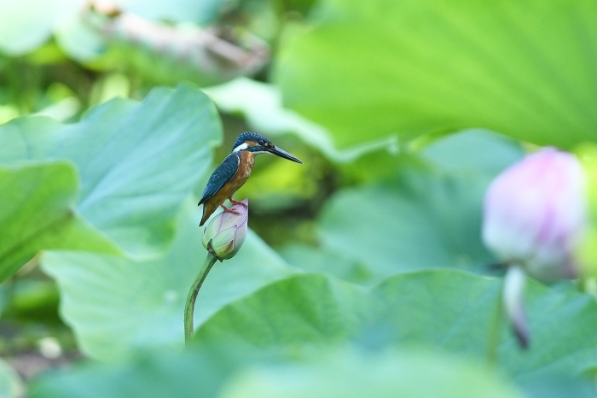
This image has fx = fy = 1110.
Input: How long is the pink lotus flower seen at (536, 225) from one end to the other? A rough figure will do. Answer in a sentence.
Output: It's 175 mm long.
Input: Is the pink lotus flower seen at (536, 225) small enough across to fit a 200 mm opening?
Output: Yes
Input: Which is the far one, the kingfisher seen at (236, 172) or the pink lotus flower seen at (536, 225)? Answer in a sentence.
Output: I'd go with the kingfisher.
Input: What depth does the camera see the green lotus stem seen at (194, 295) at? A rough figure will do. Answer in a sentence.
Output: It's roughly 1103 mm from the lens.
